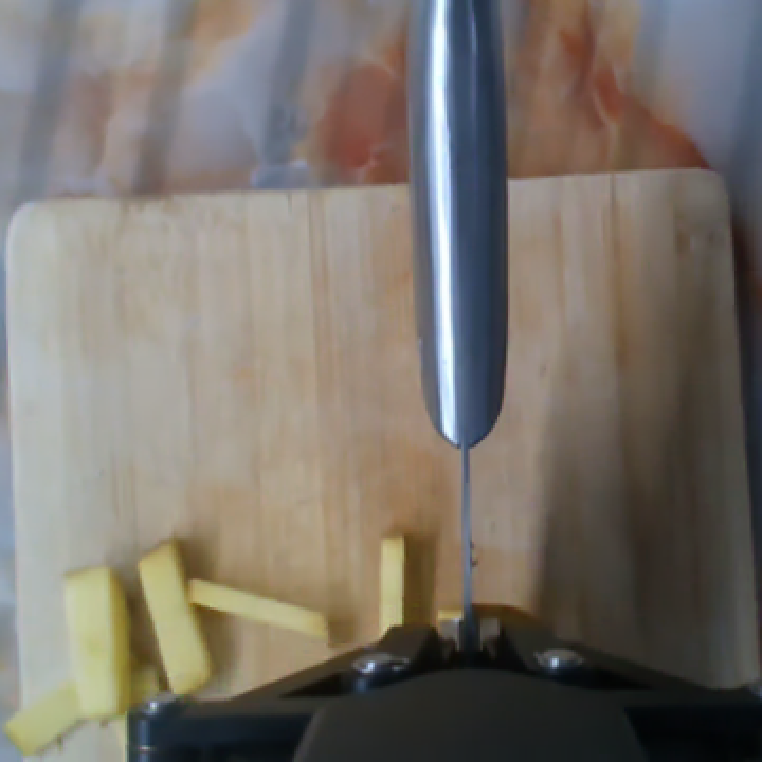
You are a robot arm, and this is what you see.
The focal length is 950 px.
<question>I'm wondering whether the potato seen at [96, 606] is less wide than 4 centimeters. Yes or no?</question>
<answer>yes</answer>
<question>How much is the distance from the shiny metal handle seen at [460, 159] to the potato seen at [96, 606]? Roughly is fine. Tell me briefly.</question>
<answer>Approximately 22 centimeters.</answer>
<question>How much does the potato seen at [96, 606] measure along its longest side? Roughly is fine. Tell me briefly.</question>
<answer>Probably 5 centimeters.</answer>
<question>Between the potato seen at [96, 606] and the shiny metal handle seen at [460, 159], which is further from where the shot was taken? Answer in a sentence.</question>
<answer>That would be the potato.</answer>
